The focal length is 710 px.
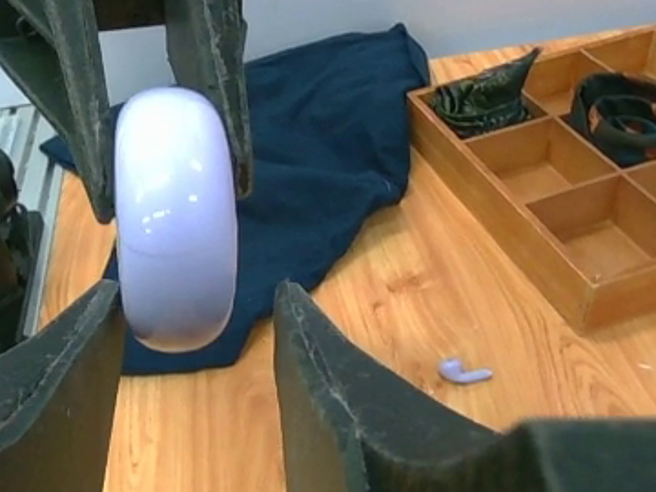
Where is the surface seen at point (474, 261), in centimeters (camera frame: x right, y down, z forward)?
(10.9, 1.1, 56.0)

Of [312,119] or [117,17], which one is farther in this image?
[312,119]

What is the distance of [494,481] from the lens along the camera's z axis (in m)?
0.04

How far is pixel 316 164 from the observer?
0.63 metres

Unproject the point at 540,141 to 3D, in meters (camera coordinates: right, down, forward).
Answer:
(0.175, -0.089, 0.618)

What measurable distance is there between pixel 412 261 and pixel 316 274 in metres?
0.08

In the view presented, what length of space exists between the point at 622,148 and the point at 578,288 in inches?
5.51

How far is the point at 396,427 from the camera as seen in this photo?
0.08 metres

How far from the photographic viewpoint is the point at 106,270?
56.2 cm

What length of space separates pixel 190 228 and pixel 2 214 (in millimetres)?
420

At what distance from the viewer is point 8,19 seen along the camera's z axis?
17.4 centimetres

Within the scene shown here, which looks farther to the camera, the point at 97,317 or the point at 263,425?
the point at 263,425

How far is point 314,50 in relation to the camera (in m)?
0.76

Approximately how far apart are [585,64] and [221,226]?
25.38 inches

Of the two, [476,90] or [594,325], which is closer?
[594,325]

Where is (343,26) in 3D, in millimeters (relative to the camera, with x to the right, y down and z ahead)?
(16, -242, 779)

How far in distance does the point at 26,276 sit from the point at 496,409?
0.37 metres

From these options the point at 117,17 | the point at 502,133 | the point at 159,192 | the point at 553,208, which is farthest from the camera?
the point at 502,133

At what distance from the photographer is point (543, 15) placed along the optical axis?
0.82 meters

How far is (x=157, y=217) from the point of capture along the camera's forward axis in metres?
0.11

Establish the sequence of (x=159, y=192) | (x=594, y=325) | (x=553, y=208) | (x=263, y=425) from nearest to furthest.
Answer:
(x=159, y=192), (x=263, y=425), (x=594, y=325), (x=553, y=208)

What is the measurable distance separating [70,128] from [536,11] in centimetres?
75.2

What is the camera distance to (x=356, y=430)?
0.08 metres
